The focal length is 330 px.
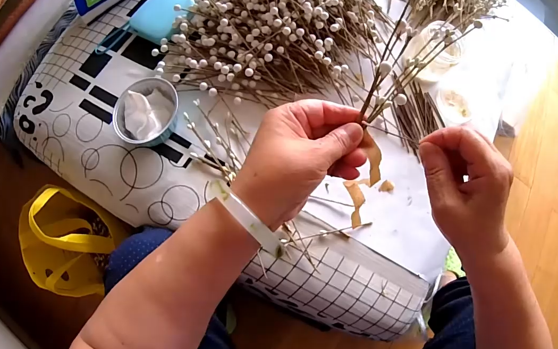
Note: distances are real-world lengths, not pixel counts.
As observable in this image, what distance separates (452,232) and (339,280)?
6.33 inches

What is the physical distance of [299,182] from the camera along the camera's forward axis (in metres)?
0.225

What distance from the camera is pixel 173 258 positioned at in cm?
23.1

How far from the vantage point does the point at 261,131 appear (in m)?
0.249

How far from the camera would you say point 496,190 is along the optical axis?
201mm

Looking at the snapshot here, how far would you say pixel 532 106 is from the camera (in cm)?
88.2

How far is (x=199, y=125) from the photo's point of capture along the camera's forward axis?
38.5cm

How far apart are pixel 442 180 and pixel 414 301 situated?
0.205m

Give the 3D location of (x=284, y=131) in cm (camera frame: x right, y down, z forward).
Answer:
(0.4, -3.1, 24.1)

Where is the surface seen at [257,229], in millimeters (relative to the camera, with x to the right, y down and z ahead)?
(-15, 38, 225)

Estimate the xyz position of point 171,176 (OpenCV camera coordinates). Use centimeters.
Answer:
(-12.6, 0.0, 36.6)

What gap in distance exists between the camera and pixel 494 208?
0.205 meters

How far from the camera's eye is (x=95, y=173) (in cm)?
37.2

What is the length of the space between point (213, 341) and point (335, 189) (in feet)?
0.730

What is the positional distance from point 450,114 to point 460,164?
0.219 meters

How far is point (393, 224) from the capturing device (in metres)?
0.371

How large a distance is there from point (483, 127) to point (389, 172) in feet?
0.611
